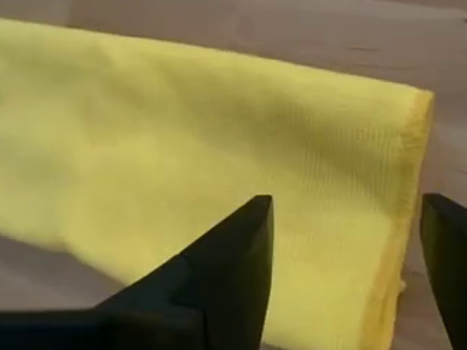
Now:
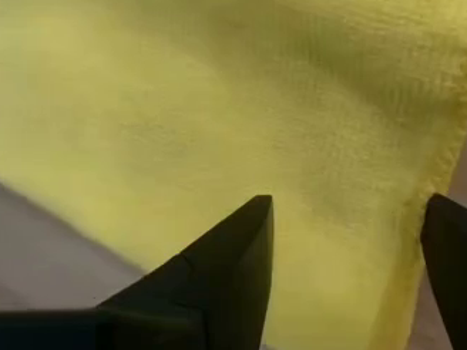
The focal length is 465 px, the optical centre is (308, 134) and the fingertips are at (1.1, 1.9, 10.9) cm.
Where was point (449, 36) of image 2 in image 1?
[393, 127]
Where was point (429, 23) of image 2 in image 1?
[381, 121]
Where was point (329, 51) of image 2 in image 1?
[324, 147]
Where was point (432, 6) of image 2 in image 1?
[381, 112]
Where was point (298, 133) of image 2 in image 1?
[306, 203]
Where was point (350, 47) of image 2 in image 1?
[337, 143]
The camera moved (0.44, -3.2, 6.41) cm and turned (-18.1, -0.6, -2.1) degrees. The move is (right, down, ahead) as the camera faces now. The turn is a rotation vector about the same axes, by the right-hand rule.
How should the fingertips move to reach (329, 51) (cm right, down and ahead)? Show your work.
In image 1: (324, 147)
Lens distortion: small
Corrected for the turn = (324, 147) rotated by (18.1, 0.6, 2.1) degrees = (332, -3)
Shift in y = -3 - 51 = -54 px
Pixels from centre = -3 - 134 = -137 px
Depth = (focal length * move down - pixels from centre * move ahead) / shift = (465 * (-3.2) - (-137) * 6.41) / (-54) = (-1488 - (-878.17)) / (-54) = -609.83 / (-54) = 11.3 cm
Right of the camera = (x - centre x) * depth / focal length = (329 - 308) * 11.3 / 465 = 0.5 cm
Down from the camera = (y - centre y) * depth / focal length = (51 - 134) * 11.3 / 465 = -2.0 cm
Offset = (right, down, depth) - fingertips = (0.5, -2.0, 11.3) - (1.1, 1.9, 10.9) = (-0.6, -3.9, 0.4) cm
If I closed now, would that point be between the fingertips? no
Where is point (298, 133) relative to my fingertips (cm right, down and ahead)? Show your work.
In image 1: (306, 203)
Lens distortion: small
Corrected for the turn = (306, 203) rotated by (18.1, 0.6, 2.1) degrees = (311, 55)
Shift in y = 55 - 133 = -78 px
Pixels from centre = 55 - 134 = -79 px
Depth = (focal length * move down - pixels from centre * move ahead) / shift = (465 * (-3.2) - (-79) * 6.41) / (-78) = (-1488 - (-506.39)) / (-78) = -981.61 / (-78) = 12.6 cm
Right of the camera = (x - centre x) * depth / focal length = (298 - 308) * 12.6 / 465 = -0.3 cm
Down from the camera = (y - centre y) * depth / focal length = (133 - 134) * 12.6 / 465 = 0.0 cm
Offset = (right, down, depth) - fingertips = (-0.3, 0.0, 12.6) - (1.1, 1.9, 10.9) = (-1.4, -1.9, 1.7) cm
If I closed now, would that point be between the fingertips? no
